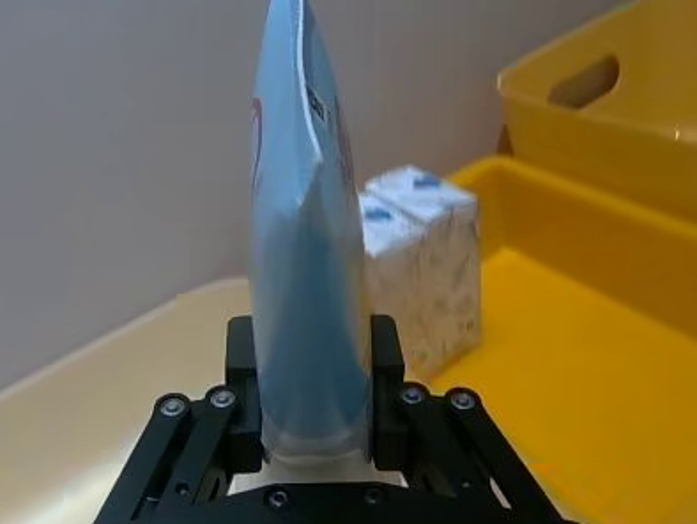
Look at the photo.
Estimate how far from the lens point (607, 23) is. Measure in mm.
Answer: approximately 510 mm
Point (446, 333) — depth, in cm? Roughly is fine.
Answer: approximately 40 cm
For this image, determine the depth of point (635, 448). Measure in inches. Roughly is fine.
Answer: approximately 14 in
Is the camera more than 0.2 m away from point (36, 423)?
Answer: yep
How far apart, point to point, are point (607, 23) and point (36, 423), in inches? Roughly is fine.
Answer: approximately 18 in
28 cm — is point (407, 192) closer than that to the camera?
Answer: nope
